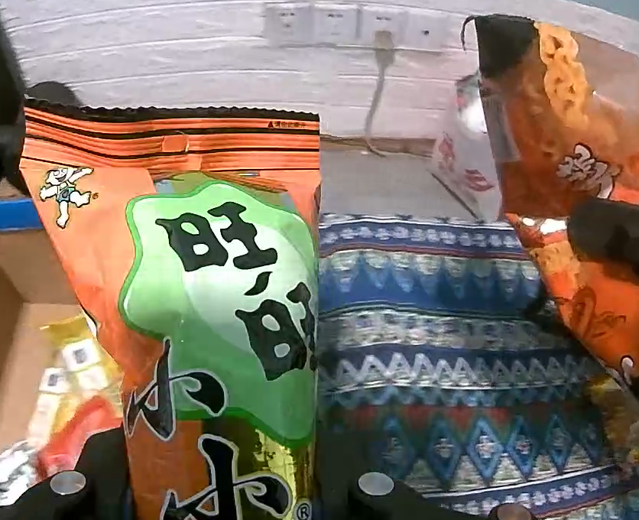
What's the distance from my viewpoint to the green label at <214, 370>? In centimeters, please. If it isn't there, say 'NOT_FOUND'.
8 cm

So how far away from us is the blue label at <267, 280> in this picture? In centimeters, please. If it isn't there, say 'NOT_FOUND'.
NOT_FOUND

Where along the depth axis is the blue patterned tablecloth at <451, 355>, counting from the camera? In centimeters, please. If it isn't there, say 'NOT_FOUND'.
32 cm

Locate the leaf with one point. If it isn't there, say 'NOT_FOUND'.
NOT_FOUND

